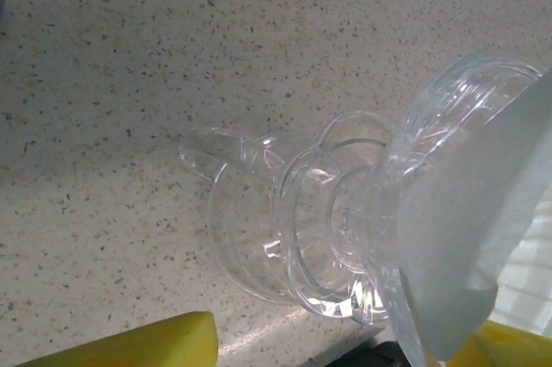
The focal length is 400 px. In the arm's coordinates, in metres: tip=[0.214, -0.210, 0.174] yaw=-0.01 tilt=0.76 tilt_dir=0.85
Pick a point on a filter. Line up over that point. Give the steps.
Filter: pixel (487, 221)
Spot straight below the gripper: (184, 265)
Gap right in the picture ≈ 0.019 m
Gap up in the picture ≈ 0.027 m
Picture right, in the arm's axes = (cos(yaw), sin(yaw)) = (cos(-0.01), sin(-0.01)) = (1.000, -0.010)
Picture up, in the arm's axes = (-sin(yaw), cos(yaw)) = (0.010, 1.000)
Move = gap right * picture right + gap up * picture up = 0.019 * (1.000, -0.010) + 0.027 * (0.010, 1.000) = (0.019, 0.027) m
Goal = tip + move = (0.214, -0.210) + (0.019, 0.027) = (0.233, -0.183) m
Length of the move = sqrt(0.019^2 + 0.027^2) = 0.033 m
Lined up before the move (within 0.02 m)? 0.033 >= 0.02, so no
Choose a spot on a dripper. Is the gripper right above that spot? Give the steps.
Dripper: pixel (325, 231)
Spot straight below the gripper: (184, 265)
Gap right in the picture ≈ 0.095 m
Gap up in the picture ≈ 0.019 m
Picture right, in the arm's axes = (cos(yaw), sin(yaw)) = (cos(-0.01), sin(-0.01)) = (1.000, -0.010)
Picture up, in the arm's axes = (-sin(yaw), cos(yaw)) = (0.010, 1.000)
Move = gap right * picture right + gap up * picture up = 0.095 * (1.000, -0.010) + 0.019 * (0.010, 1.000) = (0.095, 0.018) m
Goal = tip + move = (0.214, -0.210) + (0.095, 0.018) = (0.309, -0.192) m
Length of the move = sqrt(0.095^2 + 0.018^2) = 0.097 m
Lined up (within 0.02 m)? 0.097 >= 0.02, so no
